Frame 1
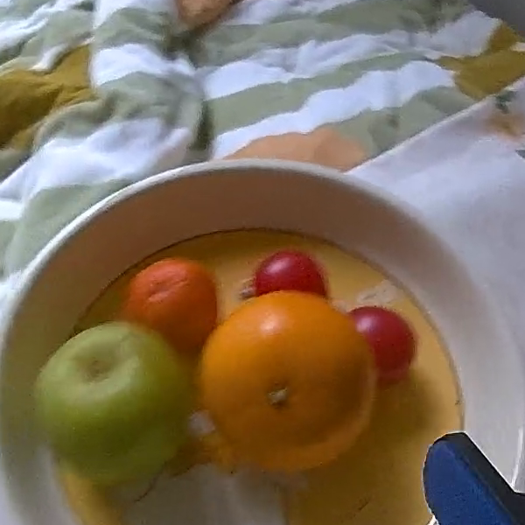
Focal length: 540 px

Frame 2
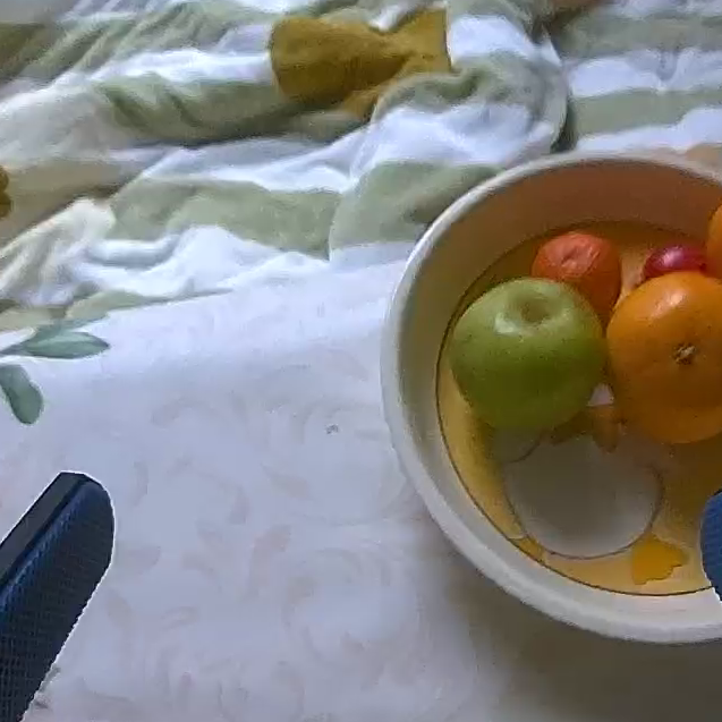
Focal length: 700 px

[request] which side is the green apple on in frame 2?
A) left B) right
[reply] B
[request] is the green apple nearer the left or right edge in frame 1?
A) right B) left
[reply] B
